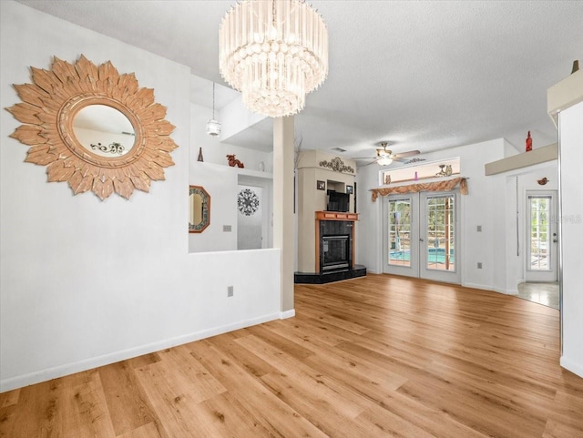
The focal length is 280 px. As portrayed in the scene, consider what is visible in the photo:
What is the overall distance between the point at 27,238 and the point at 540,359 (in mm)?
4432

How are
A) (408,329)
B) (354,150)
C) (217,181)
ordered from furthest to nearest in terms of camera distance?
(354,150), (217,181), (408,329)

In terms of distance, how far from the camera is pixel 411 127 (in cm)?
486

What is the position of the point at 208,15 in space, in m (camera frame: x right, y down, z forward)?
(-0.68, -1.66, 2.28)

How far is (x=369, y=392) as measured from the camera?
199cm

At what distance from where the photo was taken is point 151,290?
2.68 meters

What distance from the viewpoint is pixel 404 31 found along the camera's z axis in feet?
8.04

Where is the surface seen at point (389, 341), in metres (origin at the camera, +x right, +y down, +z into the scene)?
(1.01, 1.27, 2.90)

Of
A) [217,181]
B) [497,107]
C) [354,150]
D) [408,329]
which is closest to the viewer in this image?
[408,329]

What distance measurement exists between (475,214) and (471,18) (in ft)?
14.5

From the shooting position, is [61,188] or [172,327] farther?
[172,327]

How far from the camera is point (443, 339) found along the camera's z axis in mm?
2973

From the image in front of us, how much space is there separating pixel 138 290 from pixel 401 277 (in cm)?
594

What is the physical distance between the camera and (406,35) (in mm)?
2500

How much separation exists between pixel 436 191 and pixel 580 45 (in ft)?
13.0

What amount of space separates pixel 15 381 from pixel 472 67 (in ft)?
16.3

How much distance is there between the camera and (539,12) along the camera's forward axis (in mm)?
2191

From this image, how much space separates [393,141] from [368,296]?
309 centimetres

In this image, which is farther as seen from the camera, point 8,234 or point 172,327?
point 172,327

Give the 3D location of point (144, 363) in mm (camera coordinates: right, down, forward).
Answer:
(-1279, 1259, 2430)

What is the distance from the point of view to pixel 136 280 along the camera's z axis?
2.60m

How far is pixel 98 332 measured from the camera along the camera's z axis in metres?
2.41
